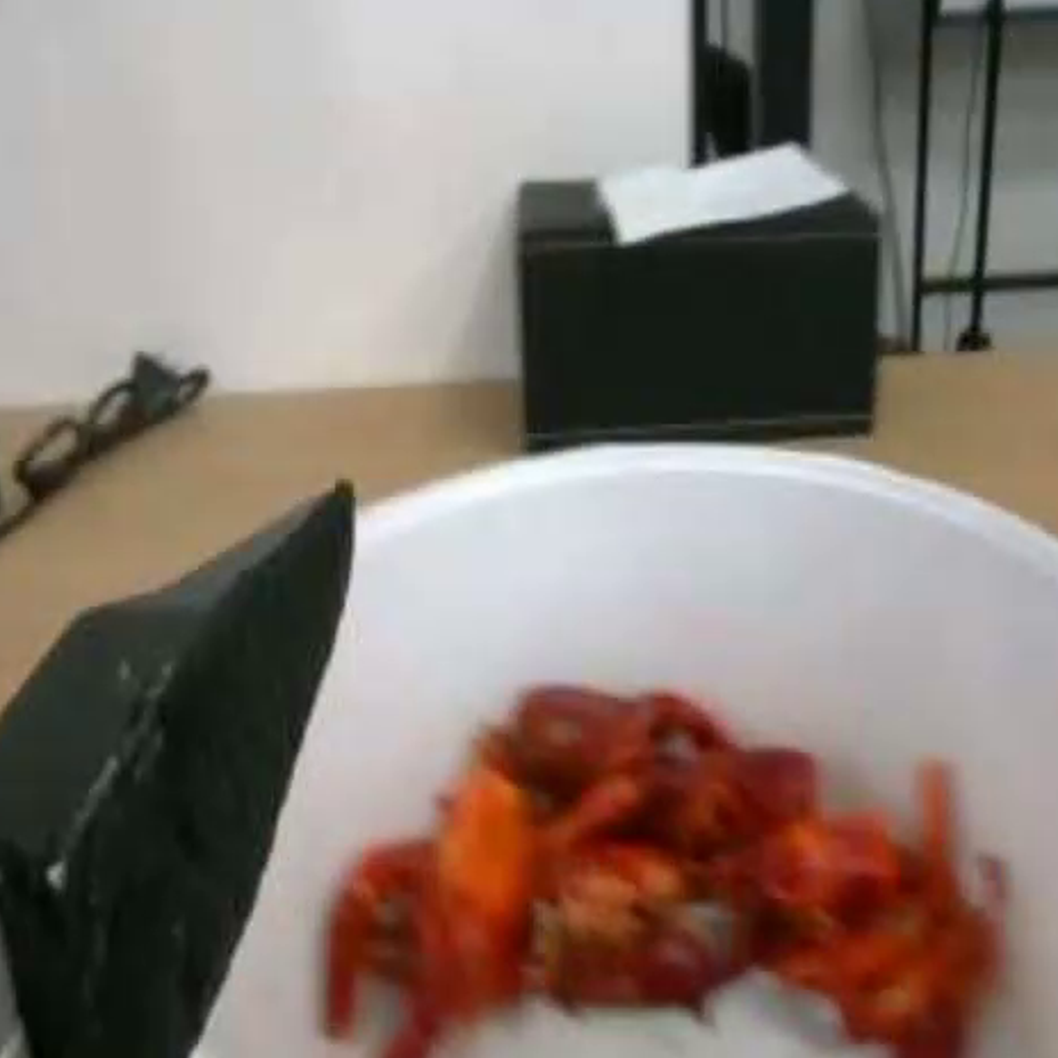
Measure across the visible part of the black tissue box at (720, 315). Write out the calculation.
True size ≈ 19.2 cm
Opposite edges: (521, 315), (876, 315)
Size in pixels = 876 − 521 = 355 px
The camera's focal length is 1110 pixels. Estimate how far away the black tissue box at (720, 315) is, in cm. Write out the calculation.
Distance from the camera = focal length × true size ÷ size in pixels = 1110 × 19.2 ÷ 355 = 60.0 cm
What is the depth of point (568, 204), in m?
0.622
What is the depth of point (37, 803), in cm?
7.8
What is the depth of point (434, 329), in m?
0.717
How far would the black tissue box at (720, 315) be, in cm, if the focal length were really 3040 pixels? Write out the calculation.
Distance from the camera = focal length × true size ÷ size in pixels = 3040 × 19.2 ÷ 355 = 164.4 cm
